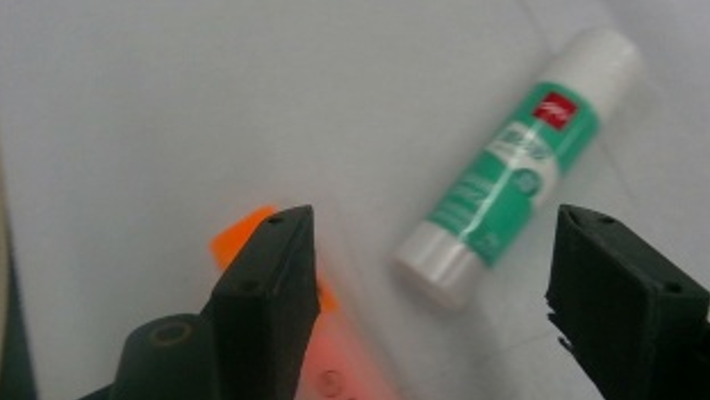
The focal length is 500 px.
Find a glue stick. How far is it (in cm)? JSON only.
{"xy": [456, 244], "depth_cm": 13.5}
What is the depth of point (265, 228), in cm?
9.2
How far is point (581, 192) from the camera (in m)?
0.16
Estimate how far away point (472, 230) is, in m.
0.14
